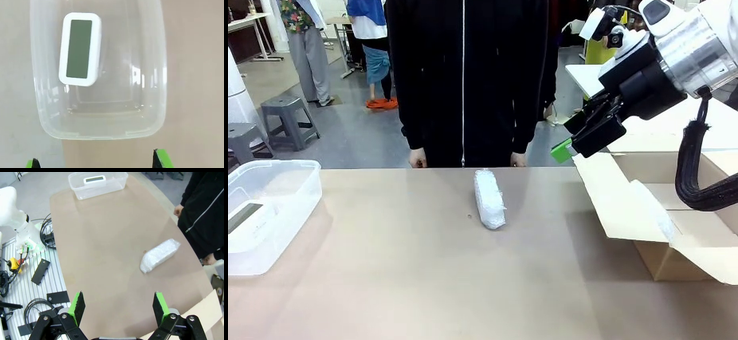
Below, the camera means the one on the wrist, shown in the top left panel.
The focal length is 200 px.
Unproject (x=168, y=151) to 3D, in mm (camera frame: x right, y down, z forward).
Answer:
(126, 145, 423)

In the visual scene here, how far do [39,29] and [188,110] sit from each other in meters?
0.336

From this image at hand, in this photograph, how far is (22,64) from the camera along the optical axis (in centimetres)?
130.7

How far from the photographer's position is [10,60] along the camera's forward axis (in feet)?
4.292

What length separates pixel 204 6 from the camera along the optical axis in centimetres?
39.9

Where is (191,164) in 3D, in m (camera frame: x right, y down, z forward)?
(0.190, 0.179, 0.422)

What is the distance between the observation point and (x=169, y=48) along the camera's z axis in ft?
1.344

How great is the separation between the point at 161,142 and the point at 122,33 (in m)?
0.247

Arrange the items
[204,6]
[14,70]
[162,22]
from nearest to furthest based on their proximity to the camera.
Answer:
[162,22], [204,6], [14,70]

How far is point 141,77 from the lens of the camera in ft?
1.369

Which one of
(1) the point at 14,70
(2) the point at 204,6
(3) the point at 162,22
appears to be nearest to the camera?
(3) the point at 162,22

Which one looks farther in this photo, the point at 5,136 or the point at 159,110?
the point at 5,136

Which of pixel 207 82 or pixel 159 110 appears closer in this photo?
pixel 159 110

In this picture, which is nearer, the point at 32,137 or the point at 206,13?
the point at 206,13

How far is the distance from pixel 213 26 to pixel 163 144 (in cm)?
28.0

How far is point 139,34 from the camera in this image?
41.2 cm

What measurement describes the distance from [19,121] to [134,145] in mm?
1161

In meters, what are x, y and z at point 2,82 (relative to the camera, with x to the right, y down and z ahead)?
(-0.784, -0.022, 1.325)

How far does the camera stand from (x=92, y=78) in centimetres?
37.2

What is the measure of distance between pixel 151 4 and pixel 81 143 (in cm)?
31.8

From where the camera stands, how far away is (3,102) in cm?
133.3

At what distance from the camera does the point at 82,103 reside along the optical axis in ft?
1.401

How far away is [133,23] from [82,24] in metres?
0.111
